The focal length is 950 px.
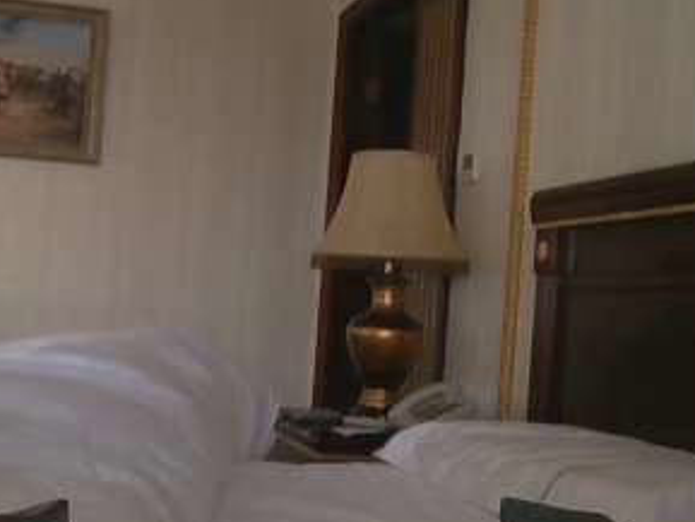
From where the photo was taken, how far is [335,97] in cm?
382.4

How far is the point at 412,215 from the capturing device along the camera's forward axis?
8.242ft

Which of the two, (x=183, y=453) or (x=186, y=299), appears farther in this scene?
(x=186, y=299)

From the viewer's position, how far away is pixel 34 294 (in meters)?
3.474

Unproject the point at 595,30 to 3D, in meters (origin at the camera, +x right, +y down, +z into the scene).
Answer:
(0.544, -0.512, 2.207)

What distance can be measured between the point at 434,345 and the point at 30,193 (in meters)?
1.669

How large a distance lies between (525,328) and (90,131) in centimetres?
197.0

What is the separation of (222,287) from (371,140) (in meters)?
0.820

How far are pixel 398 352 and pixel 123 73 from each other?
175.4 cm

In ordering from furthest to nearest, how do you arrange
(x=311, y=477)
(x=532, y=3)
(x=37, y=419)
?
(x=532, y=3), (x=311, y=477), (x=37, y=419)

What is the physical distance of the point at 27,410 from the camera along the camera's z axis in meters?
0.865

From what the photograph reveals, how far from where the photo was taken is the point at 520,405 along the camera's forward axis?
7.653 ft

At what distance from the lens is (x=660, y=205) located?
1.839 meters

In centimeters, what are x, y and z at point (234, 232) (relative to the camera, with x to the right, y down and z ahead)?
(-45.1, -11.3, 374.2)

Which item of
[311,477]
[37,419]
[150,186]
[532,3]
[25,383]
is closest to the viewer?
[37,419]

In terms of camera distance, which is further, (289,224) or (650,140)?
(289,224)

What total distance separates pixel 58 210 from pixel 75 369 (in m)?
2.569

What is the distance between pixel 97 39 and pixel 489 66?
165.2 cm

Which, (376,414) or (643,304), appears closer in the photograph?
(643,304)

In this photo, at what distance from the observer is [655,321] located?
1.863m

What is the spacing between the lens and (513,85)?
2519 mm

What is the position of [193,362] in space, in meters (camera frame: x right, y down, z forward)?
(-0.242, 0.159, 1.467)

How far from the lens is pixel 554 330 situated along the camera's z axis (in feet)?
7.047
